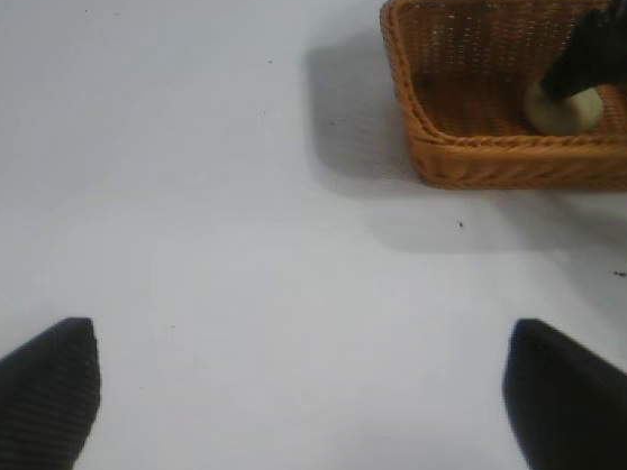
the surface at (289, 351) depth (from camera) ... 35.6 cm
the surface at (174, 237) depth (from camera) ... 40.1 cm
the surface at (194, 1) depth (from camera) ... 55.9 cm
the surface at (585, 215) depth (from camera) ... 42.7 cm
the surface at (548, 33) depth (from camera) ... 48.3 cm
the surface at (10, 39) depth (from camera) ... 51.3 cm
